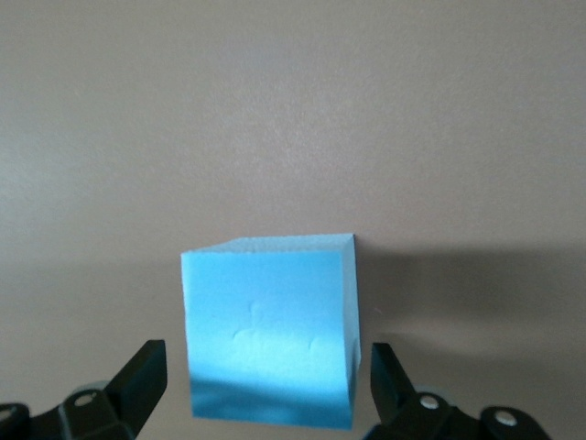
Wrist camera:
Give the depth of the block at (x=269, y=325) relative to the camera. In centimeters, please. Depth: 11.4 centimeters.
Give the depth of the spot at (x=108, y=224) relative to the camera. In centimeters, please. Depth: 19.4 centimeters.
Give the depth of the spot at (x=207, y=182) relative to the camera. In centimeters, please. Depth: 18.0 centimeters.
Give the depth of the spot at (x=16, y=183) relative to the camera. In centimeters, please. Depth: 20.7 centimeters.
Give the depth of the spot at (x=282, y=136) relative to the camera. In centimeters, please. Depth: 17.1 centimeters.
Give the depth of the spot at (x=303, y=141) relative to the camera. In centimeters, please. Depth: 17.0 centimeters.
